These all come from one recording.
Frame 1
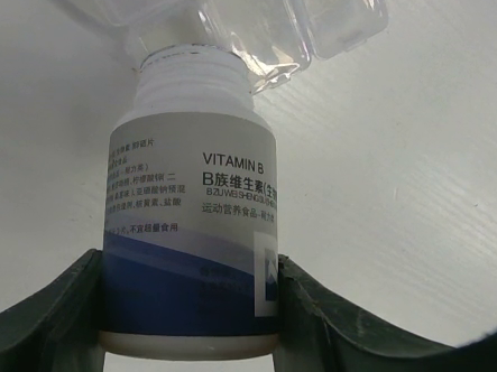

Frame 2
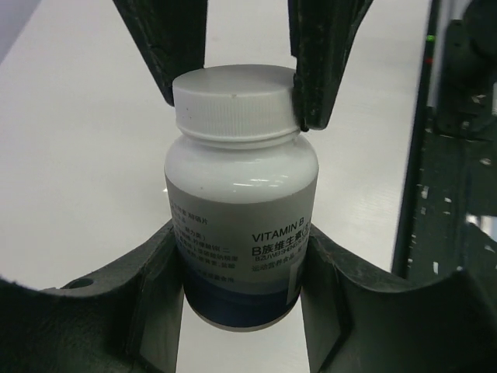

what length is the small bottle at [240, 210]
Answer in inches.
3.5
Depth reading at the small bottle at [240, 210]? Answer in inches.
3.2
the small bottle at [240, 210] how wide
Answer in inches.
1.8
